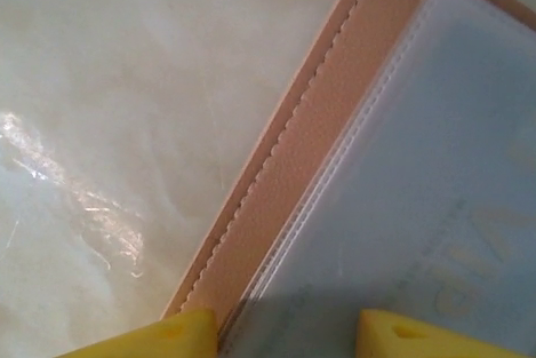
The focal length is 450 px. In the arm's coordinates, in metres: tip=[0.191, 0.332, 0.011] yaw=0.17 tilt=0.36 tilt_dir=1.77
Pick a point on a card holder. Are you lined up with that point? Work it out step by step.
Card holder: pixel (484, 105)
Going straight down, the gripper lands at: (290, 331)
Error right in the picture ≈ 0.036 m
Error up in the picture ≈ 0.047 m
Picture right, in the arm's axes = (cos(yaw), sin(yaw)) = (cos(0.17), sin(0.17)) = (0.986, 0.169)
Picture up, in the arm's axes = (-sin(yaw), cos(yaw)) = (-0.169, 0.986)
Move = error right × picture right + error up × picture up = 0.036 × (0.986, 0.169) + 0.047 × (-0.169, 0.986) = (0.028, 0.052) m
Goal = tip + move = (0.191, 0.332) + (0.028, 0.052) = (0.219, 0.384) m
Distance to move = √(0.028² + 0.052²) = 0.059 m
Lined up (within 0.02 m)? 0.059 ≥ 0.02, so no
